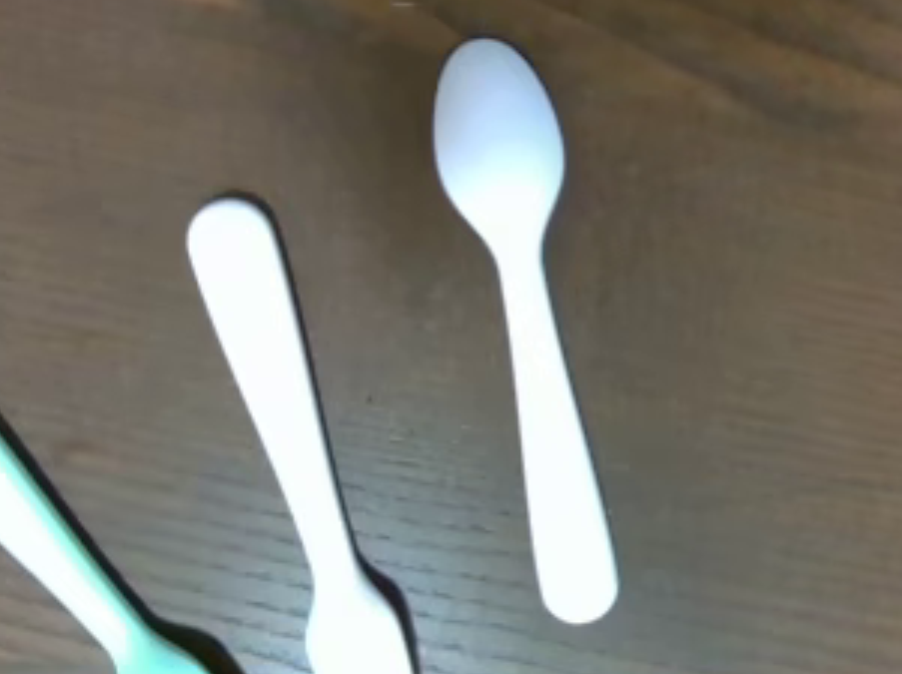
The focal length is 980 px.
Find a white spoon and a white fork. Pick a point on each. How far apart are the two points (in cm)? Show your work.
White spoon: at (498, 133), depth ≈ 25.7 cm
White fork: at (358, 645), depth ≈ 27.1 cm
Gap in the image plane ≈ 14.4 cm
Depth gap = 27.1 − 25.7 = 1.4 cm
Distance = √(gap in the image plane² + depth gap²) = √(14.4² + 1.4²) = 14.5 cm
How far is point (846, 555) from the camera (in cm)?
28.9
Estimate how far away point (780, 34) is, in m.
0.268
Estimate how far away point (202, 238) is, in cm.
25.5
